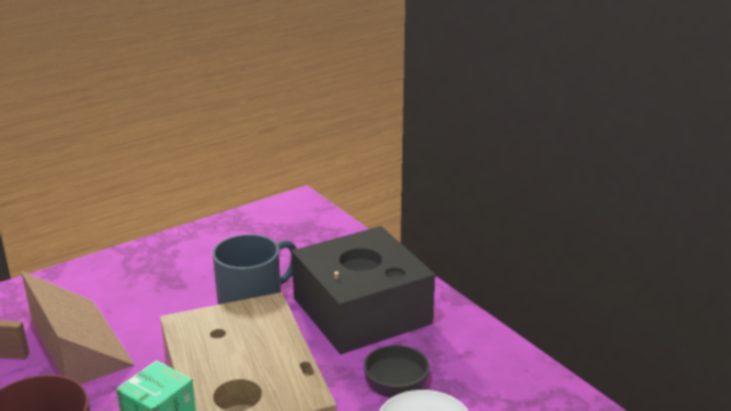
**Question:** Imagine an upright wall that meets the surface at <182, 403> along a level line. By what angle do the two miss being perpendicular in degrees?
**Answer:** 90

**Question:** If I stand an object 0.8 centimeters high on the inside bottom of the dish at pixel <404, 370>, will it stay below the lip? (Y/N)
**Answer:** Y

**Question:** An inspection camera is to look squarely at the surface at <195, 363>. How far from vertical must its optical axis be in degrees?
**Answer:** 0

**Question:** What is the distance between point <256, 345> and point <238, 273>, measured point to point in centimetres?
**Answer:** 11.0

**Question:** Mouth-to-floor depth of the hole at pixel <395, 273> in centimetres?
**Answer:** 0.5

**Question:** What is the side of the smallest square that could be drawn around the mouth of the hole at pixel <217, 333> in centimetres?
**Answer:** 1.8

